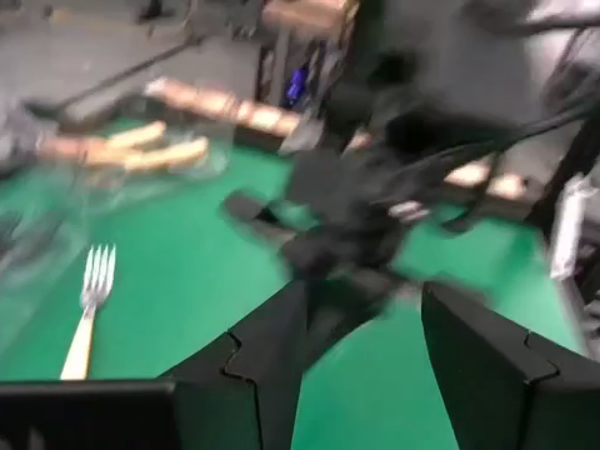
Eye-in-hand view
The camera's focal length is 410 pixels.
Operator: Give me the range from the camera to the spot at (38, 228). [centimetres]
Robot: 45 cm
Operator: What's the depth of the spot at (235, 111) in this frame in centimetres?
Robot: 76 cm
Operator: What's the distance between the spot at (326, 306) and the spot at (568, 234) in centimetres?
Robot: 50 cm
Operator: What distance is the spot at (281, 173) from the camera at in centimetres?
Robot: 64 cm
